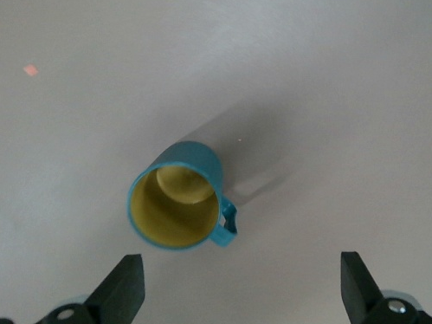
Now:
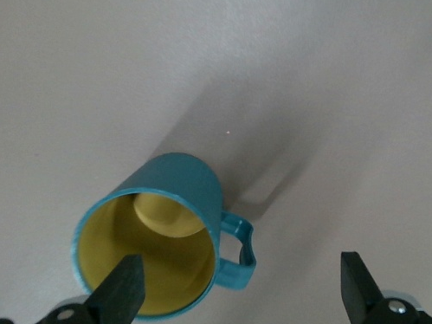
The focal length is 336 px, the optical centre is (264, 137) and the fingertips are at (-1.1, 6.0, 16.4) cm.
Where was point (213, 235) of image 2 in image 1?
[218, 199]
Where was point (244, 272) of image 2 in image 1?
[229, 235]
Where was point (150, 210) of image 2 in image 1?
[172, 181]
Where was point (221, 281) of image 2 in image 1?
[212, 238]
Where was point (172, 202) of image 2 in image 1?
[193, 173]
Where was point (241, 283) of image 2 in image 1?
[224, 242]
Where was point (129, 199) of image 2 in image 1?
[158, 174]
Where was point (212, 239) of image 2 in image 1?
[218, 202]
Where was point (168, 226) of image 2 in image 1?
[182, 195]
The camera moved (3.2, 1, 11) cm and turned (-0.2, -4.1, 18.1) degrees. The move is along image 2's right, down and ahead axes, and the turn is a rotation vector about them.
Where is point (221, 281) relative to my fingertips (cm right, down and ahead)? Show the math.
Match in image 1: (212, 238)
Lens distortion: small
Corrected for the turn = (212, 238) rotated by (0.2, 4.1, -18.1) degrees = (269, 244)
Shift in x = 269 - 221 = 48 px
Pixels from centre = 269 - 264 = 5 px
Depth = (focal length · move right - pixels from centre · move ahead) / shift = (336 · 3.2 - 5 · 11) / 48 = (1075.2 - 55) / 48 = 1020.2 / 48 = 21.3 cm
Right of the camera = (x - centre x) · depth / focal length = (221 - 264) · 21.3 / 336 = -2.7 cm
Down from the camera = (y - centre y) · depth / focal length = (281 - 137) · 21.3 / 336 = 9.1 cm
From the fingertips = (right, down, depth) - fingertips = (-2.7, 9.1, 21.3) - (-1.1, 6.0, 16.4) = (-1.6, 3.1, 4.9) cm
Would closing now pinch that exact spot? no
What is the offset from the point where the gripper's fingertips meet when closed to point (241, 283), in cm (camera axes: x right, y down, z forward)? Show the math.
Match in image 1: (224, 242)
Lens distortion: small
Corrected for the turn = (224, 242) rotated by (0.2, 4.1, -18.1) degrees = (282, 244)
Shift in x = 282 - 241 = 41 px
Pixels from centre = 282 - 264 = 18 px
Depth = (focal length · move right - pixels from centre · move ahead) / shift = (336 · 3.2 - 18 · 11) / 41 = (1075.2 - 198) / 41 = 877.2 / 41 = 21.4 cm
Right of the camera = (x - centre x) · depth / focal length = (241 - 264) · 21.4 / 336 = -1.5 cm
Down from the camera = (y - centre y) · depth / focal length = (283 - 137) · 21.4 / 336 = 9.3 cm
From the fingertips = (right, down, depth) - fingertips = (-1.5, 9.3, 21.4) - (-1.1, 6.0, 16.4) = (-0.4, 3.3, 5.0) cm
Would closing now pinch that exact spot? no
